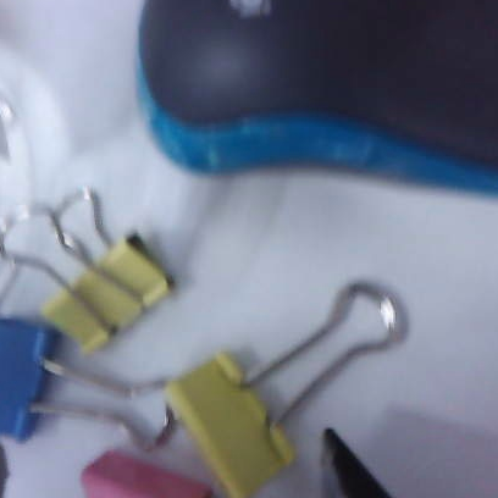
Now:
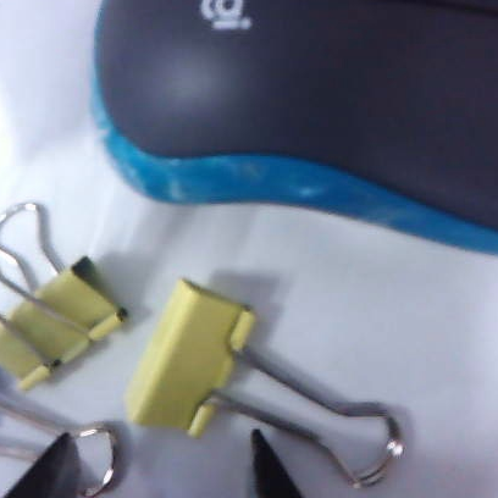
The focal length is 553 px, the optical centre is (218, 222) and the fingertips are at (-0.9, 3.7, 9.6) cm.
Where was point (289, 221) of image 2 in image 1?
[317, 187]
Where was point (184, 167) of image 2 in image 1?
[221, 138]
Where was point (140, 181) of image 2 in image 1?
[183, 156]
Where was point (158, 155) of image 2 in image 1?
[197, 130]
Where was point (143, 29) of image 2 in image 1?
[180, 20]
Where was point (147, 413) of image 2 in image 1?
[193, 373]
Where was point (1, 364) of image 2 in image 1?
[66, 330]
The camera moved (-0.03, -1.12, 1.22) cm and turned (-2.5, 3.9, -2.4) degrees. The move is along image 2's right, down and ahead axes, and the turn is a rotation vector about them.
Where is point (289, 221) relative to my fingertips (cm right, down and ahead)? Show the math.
Match in image 1: (317, 187)
Lens distortion: small
With the camera's turn undone = (317, 187) rotated by (2.5, -3.9, 2.4) degrees = (281, 167)
Shift in y = 167 - 221 = -54 px
Pixels from centre = 167 - 222 = -55 px
Depth = (focal length * move down - pixels from centre * move ahead) / shift = (553 * (-1.12) - (-55) * 1.22) / (-54) = (-619.36 - (-67.1)) / (-54) = -552.26 / (-54) = 10.2 cm
Right of the camera = (x - centre x) * depth / focal length = (289 - 218) * 10.2 / 553 = 1.3 cm
Down from the camera = (y - centre y) * depth / focal length = (221 - 222) * 10.2 / 553 = 0.0 cm
From the fingertips = (right, down, depth) - fingertips = (1.3, 0.0, 10.2) - (-0.9, 3.7, 9.6) = (2.2, -3.7, 0.6) cm
Is that point where the fingertips would close? no
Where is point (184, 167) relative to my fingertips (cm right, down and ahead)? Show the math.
Match in image 1: (221, 138)
Lens distortion: small
With the camera's turn undone = (221, 138) rotated by (2.5, -3.9, 2.4) degrees = (187, 112)
Shift in y = 112 - 167 = -55 px
Pixels from centre = 112 - 222 = -110 px
Depth = (focal length * move down - pixels from centre * move ahead) / shift = (553 * (-1.12) - (-110) * 1.22) / (-55) = (-619.36 - (-134.2)) / (-55) = -485.16 / (-55) = 8.8 cm
Right of the camera = (x - centre x) * depth / focal length = (184 - 218) * 8.8 / 553 = -0.5 cm
Down from the camera = (y - centre y) * depth / focal length = (167 - 222) * 8.8 / 553 = -0.9 cm
From the fingertips = (right, down, depth) - fingertips = (-0.5, -0.9, 8.8) - (-0.9, 3.7, 9.6) = (0.4, -4.6, -0.8) cm
Is that point where the fingertips would close? no
